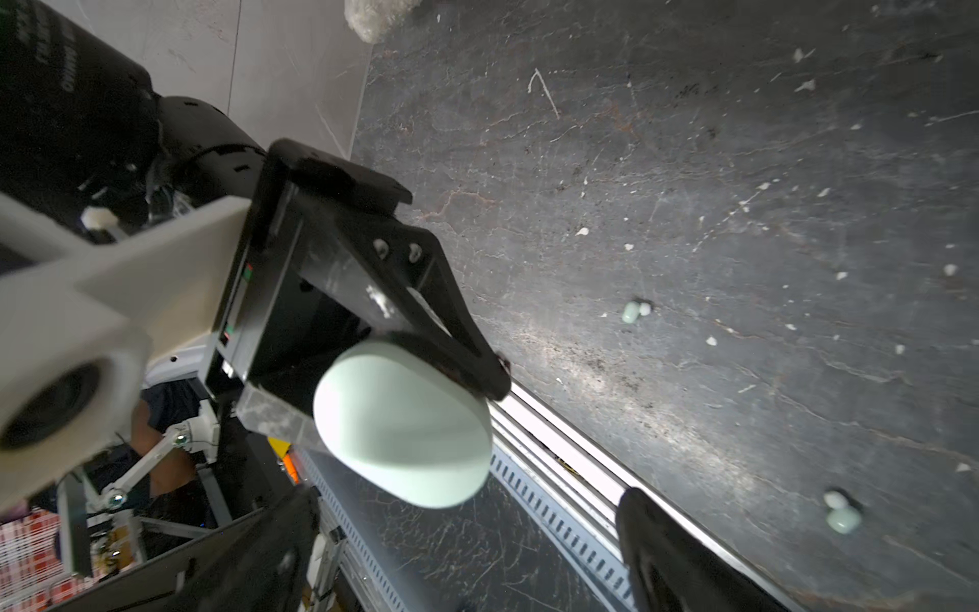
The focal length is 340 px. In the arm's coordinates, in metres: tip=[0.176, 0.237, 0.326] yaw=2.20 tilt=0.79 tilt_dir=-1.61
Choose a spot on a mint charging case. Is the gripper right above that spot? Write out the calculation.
Mint charging case: pixel (403, 424)
Where the gripper would land: (492, 482)
Error right in the picture ~ -0.021 m
Error up in the picture ~ 0.018 m
Picture right, in the arm's axes = (cos(yaw), sin(yaw)) = (cos(2.20), sin(2.20)) = (-0.589, 0.808)
Picture up, in the arm's axes = (-sin(yaw), cos(yaw)) = (-0.808, -0.589)
Move = error right * picture right + error up * picture up = -0.021 * (-0.589, 0.808) + 0.018 * (-0.808, -0.589) = (-0.002, -0.028) m
New position = tip + move = (0.176, 0.237) + (-0.002, -0.028) = (0.174, 0.209) m
Length of the move = sqrt((-0.002)**2 + (-0.028)**2) = 0.028 m
Lined up (within 0.02 m)? 0.028 >= 0.02, so no
